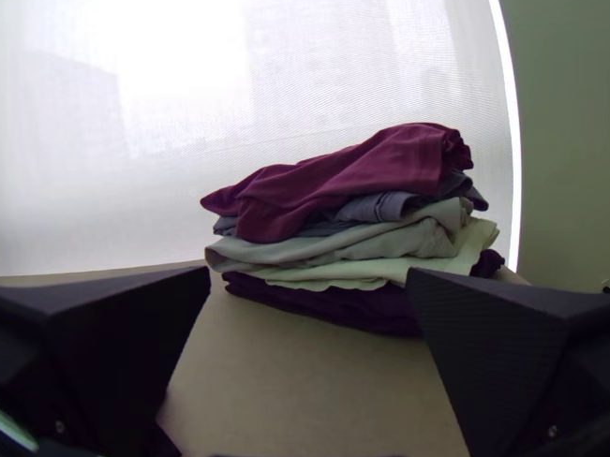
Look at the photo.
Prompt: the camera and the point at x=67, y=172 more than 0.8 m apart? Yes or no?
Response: no

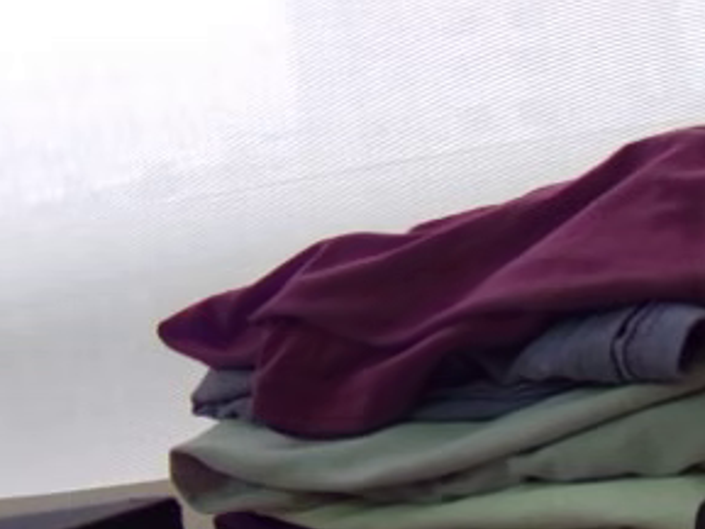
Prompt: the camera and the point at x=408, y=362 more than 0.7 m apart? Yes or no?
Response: no

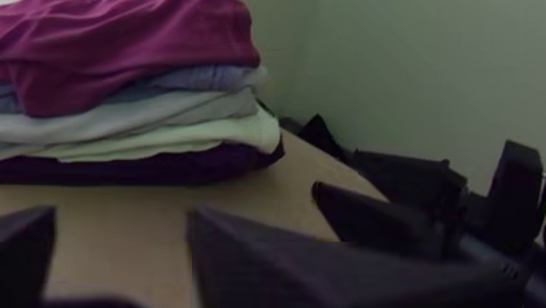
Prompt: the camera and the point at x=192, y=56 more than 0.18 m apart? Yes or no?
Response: yes

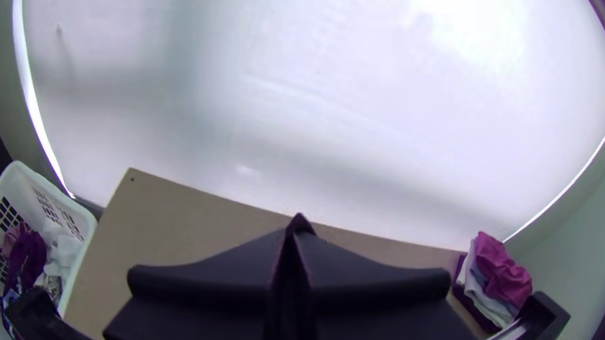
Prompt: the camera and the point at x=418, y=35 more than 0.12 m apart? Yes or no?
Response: yes

